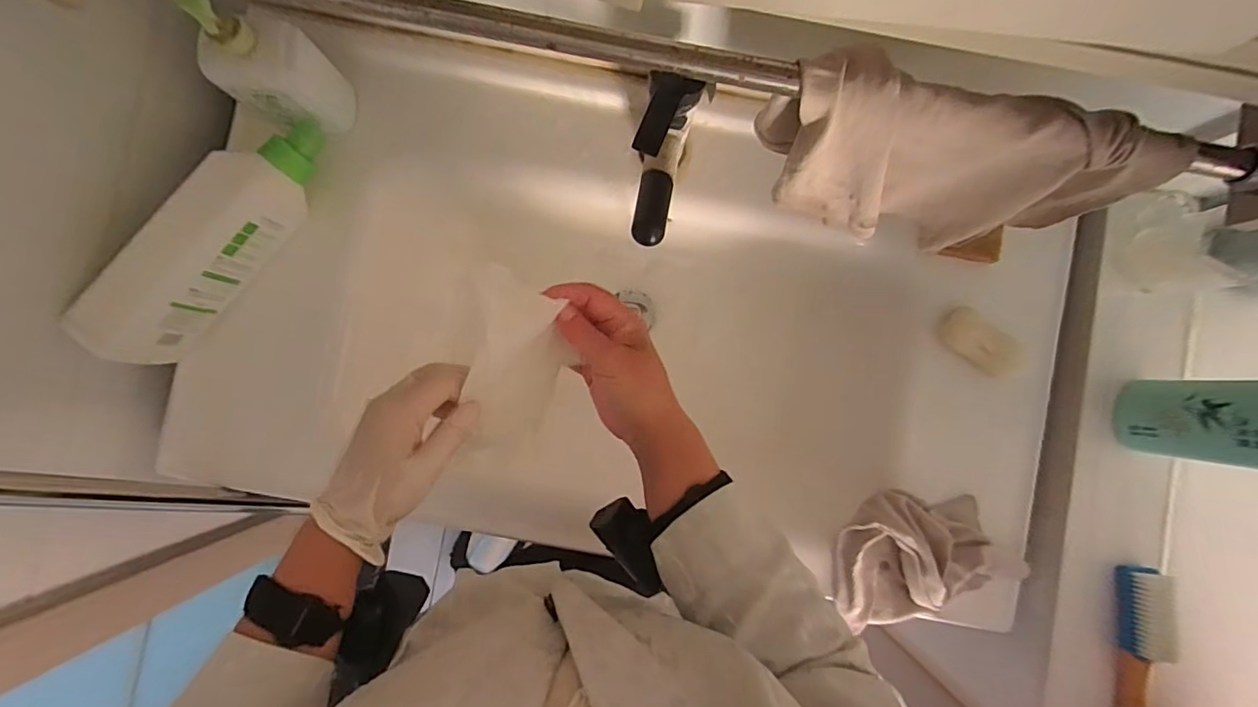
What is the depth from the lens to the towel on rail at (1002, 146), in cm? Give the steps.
Opposite edges: (801, 62), (1190, 165)
Physical span across the line of sight ≈ 29.9 cm
Apparent span = √((1190 − 801)² + (165 − 62)²) = 402 px
Focal length ≈ 550 px
Distance from the camera = focal length × physical span / apparent span = 550 × 29.9 / 402 = 40.9 cm
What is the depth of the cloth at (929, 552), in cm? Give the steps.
Opposite edges: (832, 568), (1029, 568)
Physical span across the line of sight ≈ 19.5 cm
Apparent span = 1029 − 832 = 197 px
Distance from the camera = focal length × physical span / apparent span = 550 × 19.5 / 197 = 54.4 cm
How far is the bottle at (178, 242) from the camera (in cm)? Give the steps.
Opposite edges: (316, 123), (102, 359)
Physical span across the line of sight ≈ 30.5 cm
Apparent span = √((316 − 102)² + (359 − 123)²) = 319 px
Distance from the camera = focal length × physical span / apparent span = 550 × 30.5 / 319 = 52.6 cm
